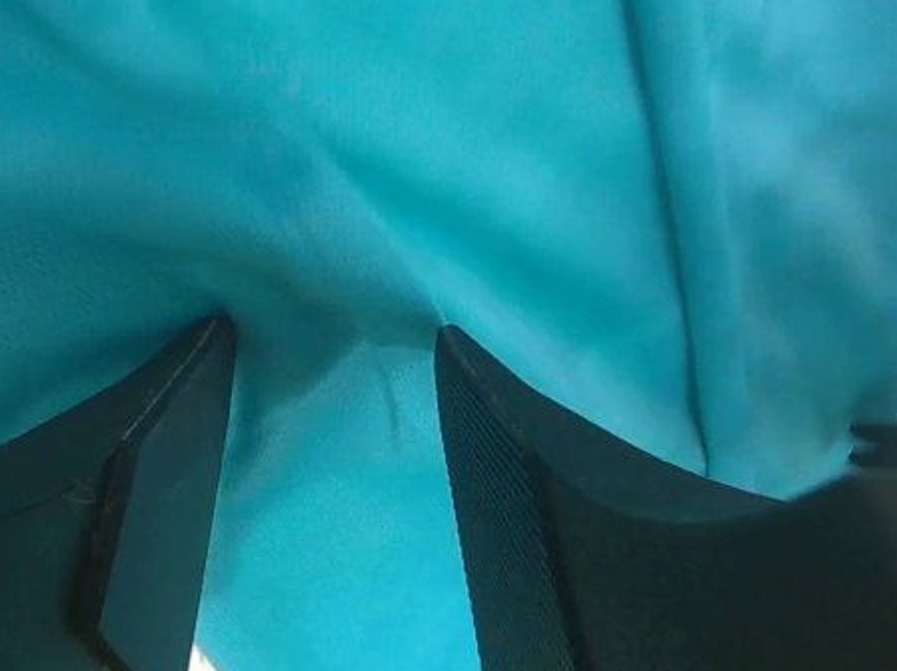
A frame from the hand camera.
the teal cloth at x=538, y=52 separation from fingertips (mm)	70
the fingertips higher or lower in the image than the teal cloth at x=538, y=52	lower
